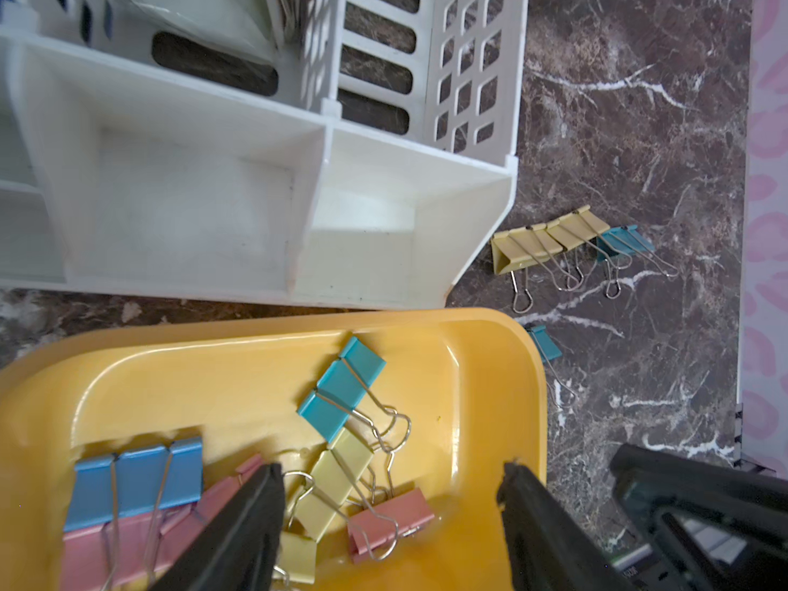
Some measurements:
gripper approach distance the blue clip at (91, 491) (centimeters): 3.9
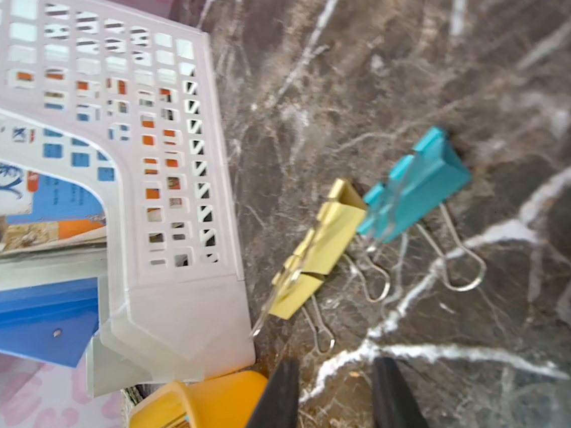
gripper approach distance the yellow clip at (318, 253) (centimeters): 9.2
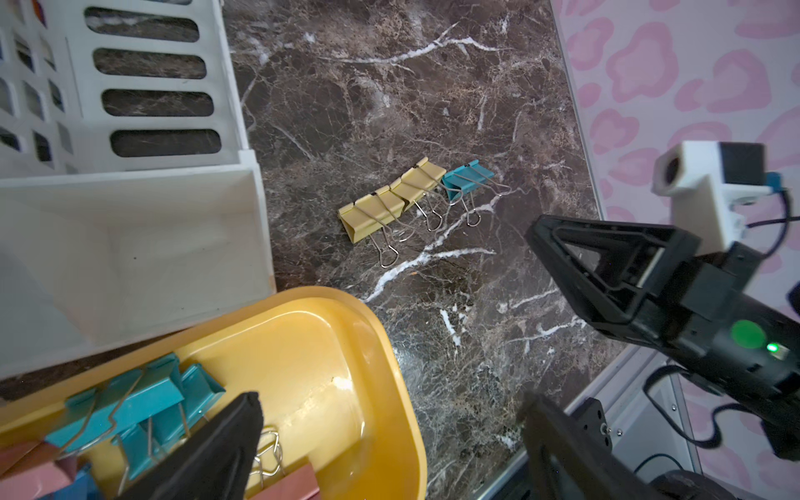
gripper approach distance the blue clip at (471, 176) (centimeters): 21.8
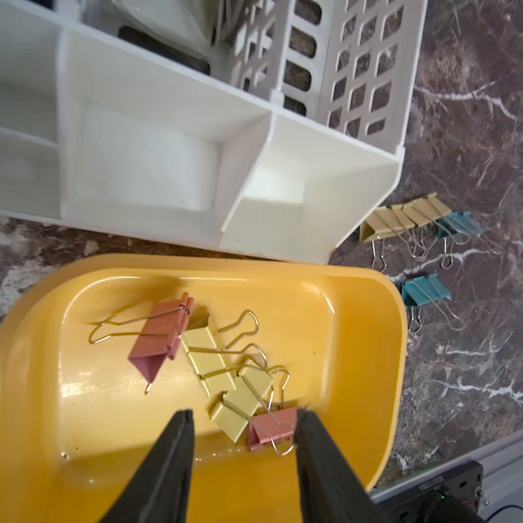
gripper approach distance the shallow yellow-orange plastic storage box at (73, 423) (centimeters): 5.8
